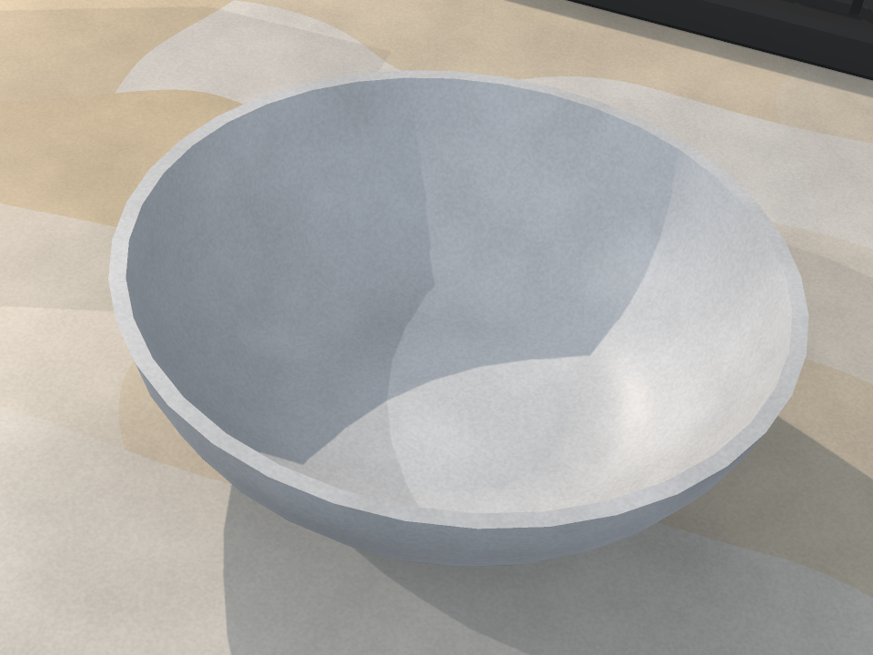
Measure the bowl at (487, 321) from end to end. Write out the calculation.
Actual span ≈ 12.2 cm
Edge pixels: (109, 281), (804, 356)
Span in the image = √((804 - 109)² + (356 - 281)²) = 699 px
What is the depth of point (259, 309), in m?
0.287
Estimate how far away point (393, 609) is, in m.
0.247
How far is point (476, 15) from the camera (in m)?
0.402
